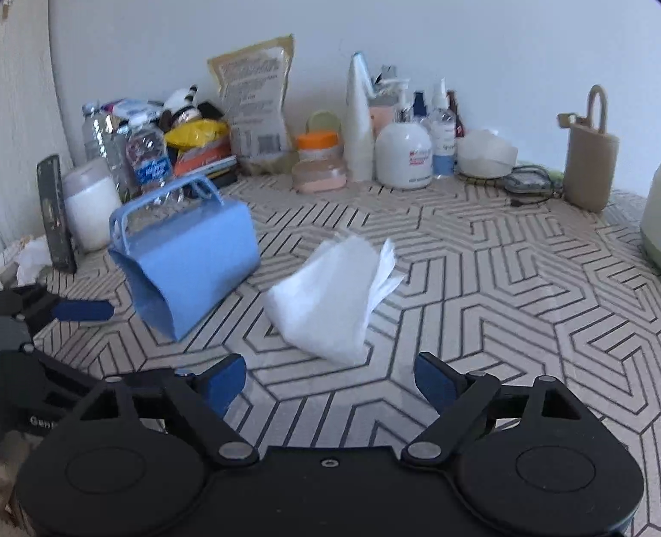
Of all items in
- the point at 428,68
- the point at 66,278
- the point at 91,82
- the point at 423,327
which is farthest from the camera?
the point at 91,82

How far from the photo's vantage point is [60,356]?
0.198 metres

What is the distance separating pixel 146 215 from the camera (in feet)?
1.402

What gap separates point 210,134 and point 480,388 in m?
0.536

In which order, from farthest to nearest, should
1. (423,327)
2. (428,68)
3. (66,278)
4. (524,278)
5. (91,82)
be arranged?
(91,82) → (428,68) → (66,278) → (524,278) → (423,327)

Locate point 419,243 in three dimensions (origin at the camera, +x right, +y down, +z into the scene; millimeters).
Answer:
(78, -23, 274)

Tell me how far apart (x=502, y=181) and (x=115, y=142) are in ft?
1.862

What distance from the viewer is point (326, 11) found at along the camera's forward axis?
1.366ft

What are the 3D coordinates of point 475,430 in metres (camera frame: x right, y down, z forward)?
(0.035, 0.039, 0.065)

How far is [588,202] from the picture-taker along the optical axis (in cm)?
29.8

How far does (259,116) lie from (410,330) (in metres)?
0.388

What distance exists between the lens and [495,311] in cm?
19.5

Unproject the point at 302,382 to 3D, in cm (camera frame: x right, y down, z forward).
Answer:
(-1.5, 6.3, 16.8)

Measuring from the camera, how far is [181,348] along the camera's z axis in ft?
0.651

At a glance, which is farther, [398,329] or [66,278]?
[66,278]

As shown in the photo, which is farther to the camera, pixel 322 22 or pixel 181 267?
pixel 322 22

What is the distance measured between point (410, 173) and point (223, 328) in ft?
0.898

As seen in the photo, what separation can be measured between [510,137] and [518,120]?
0.033 m

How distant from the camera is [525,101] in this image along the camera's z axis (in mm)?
382

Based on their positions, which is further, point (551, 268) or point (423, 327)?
point (551, 268)

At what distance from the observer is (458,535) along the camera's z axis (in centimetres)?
3.3

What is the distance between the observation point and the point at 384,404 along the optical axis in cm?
15.1

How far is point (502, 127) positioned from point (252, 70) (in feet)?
1.296
